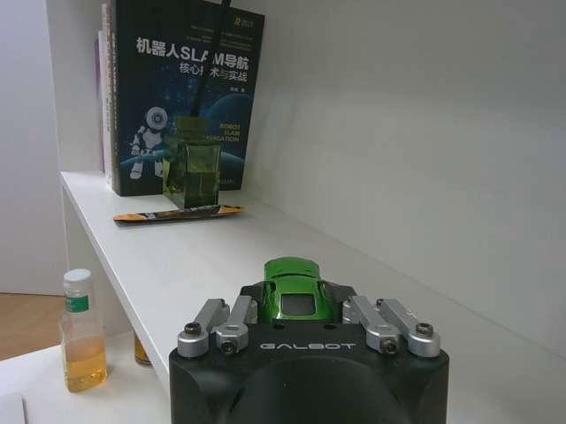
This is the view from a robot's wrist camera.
> Find the depth of the slim orange packet. Answer NOT_FOUND if you can't see it.
40.6 centimetres
> quick q: the green toy car under 10 centimetres from the cam? Answer NOT_FOUND if you can't see it.
No
> Depth to point (114, 147), please.
46.1 centimetres
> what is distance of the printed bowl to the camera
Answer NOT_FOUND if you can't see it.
NOT_FOUND
> Point (16, 340) is less than 300 centimetres from camera, true?
Yes
